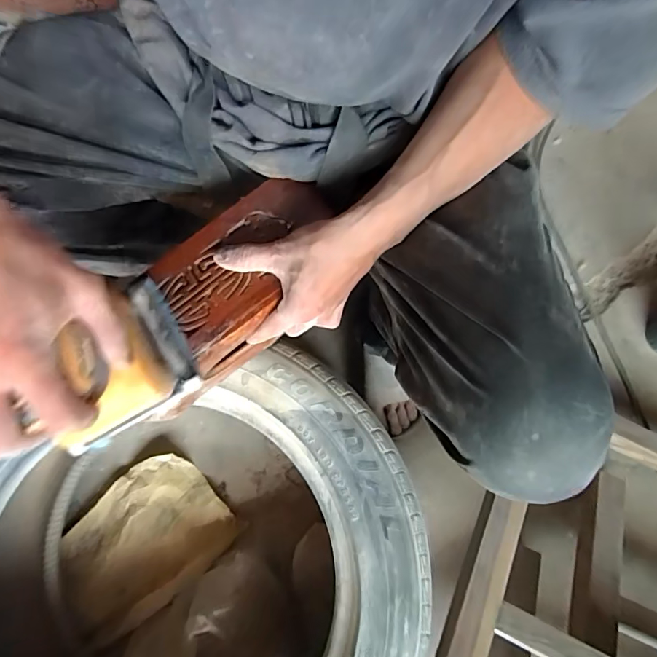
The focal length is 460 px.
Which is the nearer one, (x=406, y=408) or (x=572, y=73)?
(x=572, y=73)

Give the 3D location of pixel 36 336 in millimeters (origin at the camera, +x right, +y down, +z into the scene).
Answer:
(-156, 4, 260)

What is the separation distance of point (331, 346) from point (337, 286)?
0.36 metres

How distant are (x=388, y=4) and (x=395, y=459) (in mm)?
419

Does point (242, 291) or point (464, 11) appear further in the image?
point (242, 291)

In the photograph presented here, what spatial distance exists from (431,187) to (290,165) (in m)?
0.13

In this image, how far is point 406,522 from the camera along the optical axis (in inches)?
19.21

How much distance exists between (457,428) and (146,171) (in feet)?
1.21

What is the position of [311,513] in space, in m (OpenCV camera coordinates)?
(-0.021, 0.272, 0.680)

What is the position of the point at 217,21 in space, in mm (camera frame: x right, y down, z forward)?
(-67, -191, 290)

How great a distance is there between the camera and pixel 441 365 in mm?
300

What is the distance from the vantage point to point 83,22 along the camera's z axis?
405 millimetres

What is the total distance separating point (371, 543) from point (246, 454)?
287 millimetres

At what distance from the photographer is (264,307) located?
40.8 cm

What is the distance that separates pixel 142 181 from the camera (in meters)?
0.45

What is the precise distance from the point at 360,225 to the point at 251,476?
49.2cm

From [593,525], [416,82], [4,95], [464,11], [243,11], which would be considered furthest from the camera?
[593,525]

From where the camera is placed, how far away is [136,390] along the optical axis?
0.34 m

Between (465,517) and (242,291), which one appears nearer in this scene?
(242,291)

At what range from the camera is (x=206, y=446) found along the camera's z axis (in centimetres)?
71.3

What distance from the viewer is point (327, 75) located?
1.018ft

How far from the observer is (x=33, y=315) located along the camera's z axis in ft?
0.85

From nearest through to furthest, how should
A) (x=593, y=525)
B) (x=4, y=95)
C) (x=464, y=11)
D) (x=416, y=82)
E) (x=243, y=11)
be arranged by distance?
(x=464, y=11)
(x=243, y=11)
(x=416, y=82)
(x=4, y=95)
(x=593, y=525)
